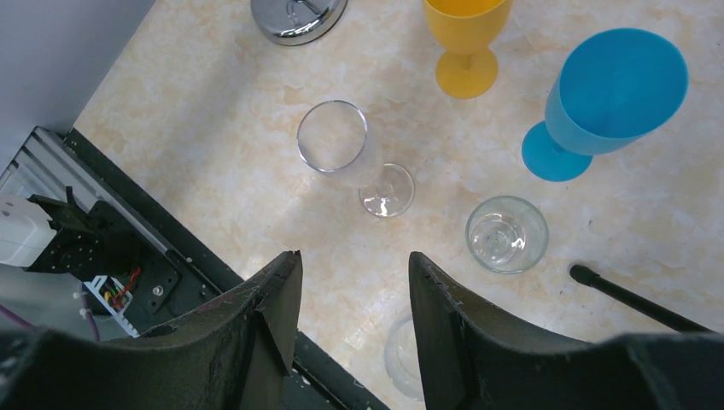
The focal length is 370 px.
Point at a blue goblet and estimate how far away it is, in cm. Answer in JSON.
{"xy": [616, 93], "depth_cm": 30.9}
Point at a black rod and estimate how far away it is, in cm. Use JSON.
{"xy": [584, 275], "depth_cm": 37.7}
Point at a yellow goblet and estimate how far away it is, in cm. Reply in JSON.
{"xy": [466, 21], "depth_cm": 30.4}
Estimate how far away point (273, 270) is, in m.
0.116
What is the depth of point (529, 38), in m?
0.446
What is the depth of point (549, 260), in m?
0.406
